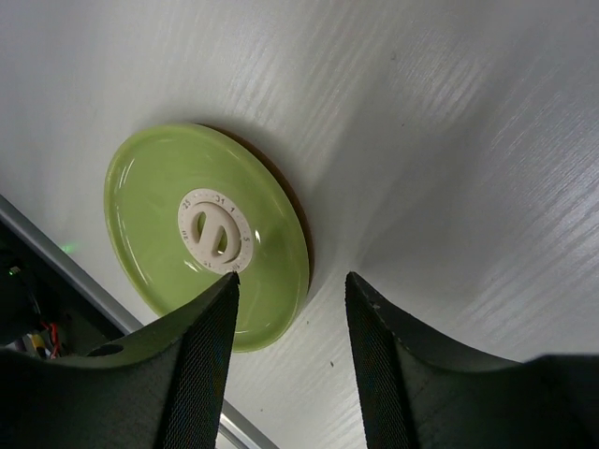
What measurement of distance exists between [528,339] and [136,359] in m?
0.131

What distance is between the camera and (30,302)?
10.55 inches

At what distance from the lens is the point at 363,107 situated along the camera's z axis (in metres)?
0.125

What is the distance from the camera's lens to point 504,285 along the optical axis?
0.419 ft

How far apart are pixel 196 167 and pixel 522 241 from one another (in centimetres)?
12.9

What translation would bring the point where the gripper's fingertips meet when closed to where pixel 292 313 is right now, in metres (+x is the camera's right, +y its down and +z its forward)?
(0.001, 0.018, 0.015)

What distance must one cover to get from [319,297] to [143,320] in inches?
5.43

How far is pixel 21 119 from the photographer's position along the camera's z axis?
21.4cm

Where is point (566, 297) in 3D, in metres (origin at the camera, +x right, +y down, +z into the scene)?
(0.088, 0.023, 0.120)

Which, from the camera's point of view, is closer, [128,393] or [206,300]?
[128,393]

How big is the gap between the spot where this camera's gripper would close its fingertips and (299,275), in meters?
0.008

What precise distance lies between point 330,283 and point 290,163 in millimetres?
55

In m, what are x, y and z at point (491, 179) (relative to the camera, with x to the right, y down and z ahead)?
(0.061, -0.016, 0.116)

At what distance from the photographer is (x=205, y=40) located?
0.466 ft

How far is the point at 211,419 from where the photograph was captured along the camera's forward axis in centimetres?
10.0

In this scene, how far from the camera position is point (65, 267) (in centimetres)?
25.8

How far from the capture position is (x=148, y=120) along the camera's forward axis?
170 millimetres

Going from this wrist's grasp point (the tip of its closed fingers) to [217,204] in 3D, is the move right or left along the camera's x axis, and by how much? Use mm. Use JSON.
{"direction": "left", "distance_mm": 33}

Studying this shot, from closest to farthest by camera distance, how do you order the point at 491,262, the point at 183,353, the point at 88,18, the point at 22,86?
the point at 183,353
the point at 491,262
the point at 88,18
the point at 22,86

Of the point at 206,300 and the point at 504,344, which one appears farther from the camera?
the point at 504,344

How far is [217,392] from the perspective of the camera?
0.106 metres

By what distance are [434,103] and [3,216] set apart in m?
0.300

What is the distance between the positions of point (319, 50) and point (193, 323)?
97 millimetres

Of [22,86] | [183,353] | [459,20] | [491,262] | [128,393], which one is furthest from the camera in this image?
[22,86]

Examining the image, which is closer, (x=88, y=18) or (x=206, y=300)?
(x=206, y=300)

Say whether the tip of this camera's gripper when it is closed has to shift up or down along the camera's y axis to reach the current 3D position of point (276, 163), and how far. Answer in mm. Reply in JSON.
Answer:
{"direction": "up", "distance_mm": 46}

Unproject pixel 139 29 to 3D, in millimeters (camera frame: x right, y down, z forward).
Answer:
(-67, -84, 153)
